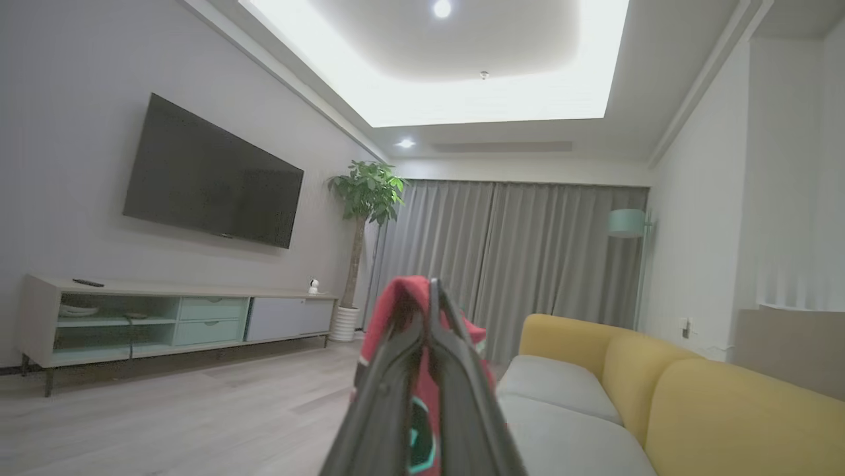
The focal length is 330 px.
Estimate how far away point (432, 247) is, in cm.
404.0
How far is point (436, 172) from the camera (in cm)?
416.8
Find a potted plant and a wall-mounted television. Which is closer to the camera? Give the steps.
Potted plant: pixel (366, 191), depth ≈ 341.5 cm
Wall-mounted television: pixel (212, 175), depth ≈ 219.6 cm
Depths: 219.6 < 341.5
Closer: wall-mounted television
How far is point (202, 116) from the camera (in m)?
2.159
